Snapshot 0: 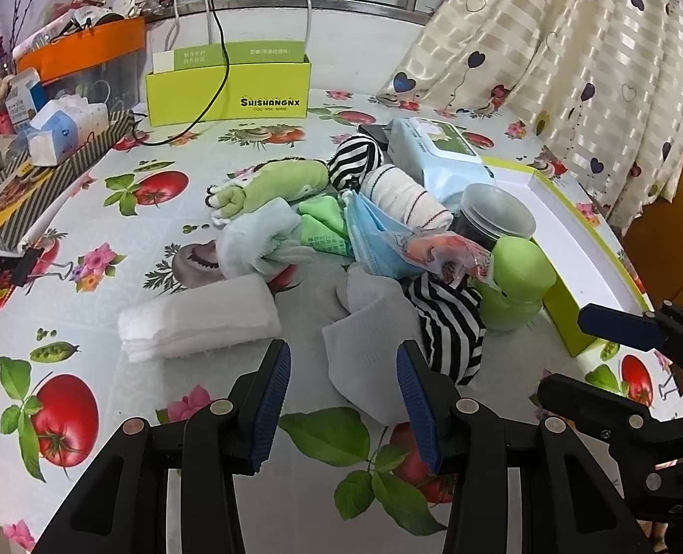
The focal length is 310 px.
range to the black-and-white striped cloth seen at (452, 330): 16.3 cm
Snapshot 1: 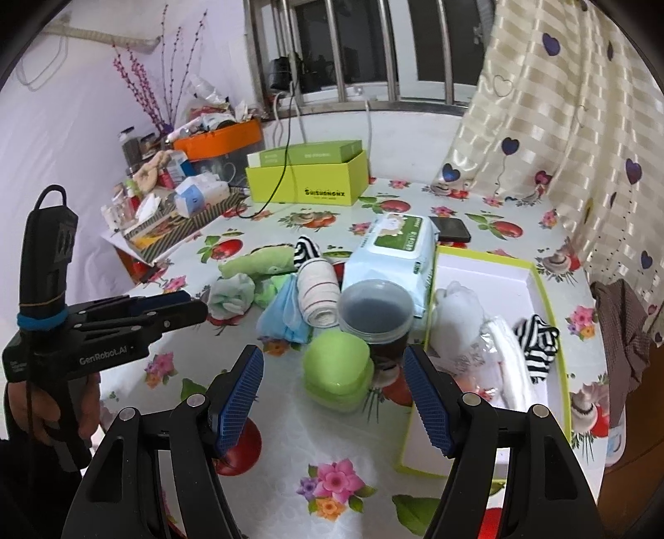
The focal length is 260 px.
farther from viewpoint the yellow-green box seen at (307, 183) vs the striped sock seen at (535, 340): The yellow-green box
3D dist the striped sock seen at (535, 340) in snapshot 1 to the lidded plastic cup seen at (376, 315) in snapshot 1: 16.9 cm
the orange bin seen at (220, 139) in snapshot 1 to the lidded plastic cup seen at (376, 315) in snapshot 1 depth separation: 36.0 cm
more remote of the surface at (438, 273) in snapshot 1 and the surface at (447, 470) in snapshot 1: The surface at (438, 273) in snapshot 1
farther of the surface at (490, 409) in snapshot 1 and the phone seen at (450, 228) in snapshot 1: The phone seen at (450, 228) in snapshot 1
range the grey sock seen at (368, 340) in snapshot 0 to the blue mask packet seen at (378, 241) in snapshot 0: 8.4 cm
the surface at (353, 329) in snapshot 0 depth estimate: 16.0 cm
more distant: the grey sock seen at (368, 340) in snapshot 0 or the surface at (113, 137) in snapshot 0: The surface at (113, 137) in snapshot 0
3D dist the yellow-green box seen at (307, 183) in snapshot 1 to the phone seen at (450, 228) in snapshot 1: 31.4 cm
